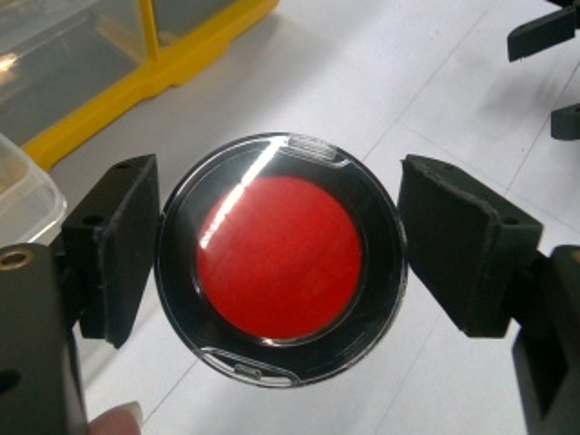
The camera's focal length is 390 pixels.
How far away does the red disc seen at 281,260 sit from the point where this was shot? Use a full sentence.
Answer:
The range from the camera to the red disc seen at 281,260 is 8.6cm.
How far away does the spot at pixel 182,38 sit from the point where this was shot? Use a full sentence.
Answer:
The range from the camera to the spot at pixel 182,38 is 27.6cm.
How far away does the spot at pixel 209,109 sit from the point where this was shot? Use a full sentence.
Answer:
The range from the camera to the spot at pixel 209,109 is 28.4cm.
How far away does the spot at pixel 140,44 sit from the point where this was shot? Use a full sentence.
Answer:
The range from the camera to the spot at pixel 140,44 is 24.4cm.
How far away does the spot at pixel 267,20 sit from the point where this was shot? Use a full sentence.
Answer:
The range from the camera to the spot at pixel 267,20 is 34.3cm.
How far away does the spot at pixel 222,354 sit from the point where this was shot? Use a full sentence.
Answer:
The range from the camera to the spot at pixel 222,354 is 8.0cm.
